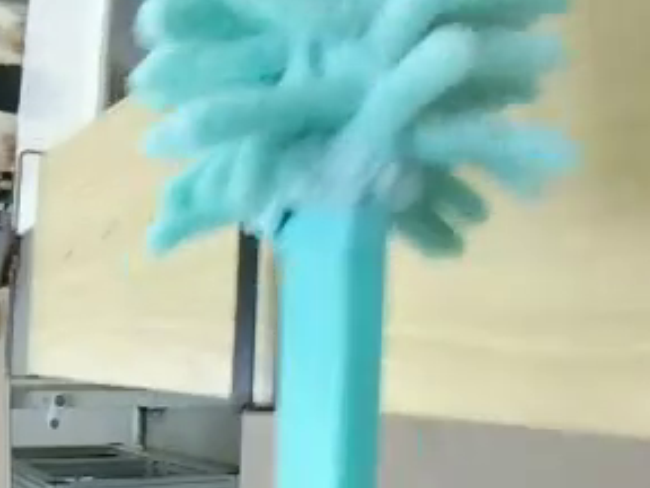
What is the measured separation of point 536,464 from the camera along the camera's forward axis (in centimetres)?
65.6

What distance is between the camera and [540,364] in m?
0.25

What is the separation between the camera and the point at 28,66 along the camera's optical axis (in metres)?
2.00

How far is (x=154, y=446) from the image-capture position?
3231 mm

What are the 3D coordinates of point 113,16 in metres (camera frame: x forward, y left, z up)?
(1.577, 0.413, 0.467)

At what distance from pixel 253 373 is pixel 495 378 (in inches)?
5.02

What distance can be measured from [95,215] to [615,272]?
0.43 metres

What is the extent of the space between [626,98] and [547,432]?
47.4 centimetres

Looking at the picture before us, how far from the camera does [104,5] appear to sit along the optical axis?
156.6 cm

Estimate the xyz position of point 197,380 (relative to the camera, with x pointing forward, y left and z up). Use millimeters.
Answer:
(435, 69, -74)

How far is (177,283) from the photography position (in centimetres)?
46.4

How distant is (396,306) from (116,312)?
0.28 m

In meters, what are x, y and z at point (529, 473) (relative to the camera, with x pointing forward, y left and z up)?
(0.663, -0.177, -0.190)

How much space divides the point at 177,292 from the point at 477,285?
232 millimetres

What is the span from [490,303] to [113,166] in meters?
0.36

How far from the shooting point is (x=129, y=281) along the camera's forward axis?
0.52m

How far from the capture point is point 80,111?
5.347 ft

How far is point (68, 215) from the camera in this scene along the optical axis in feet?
2.07
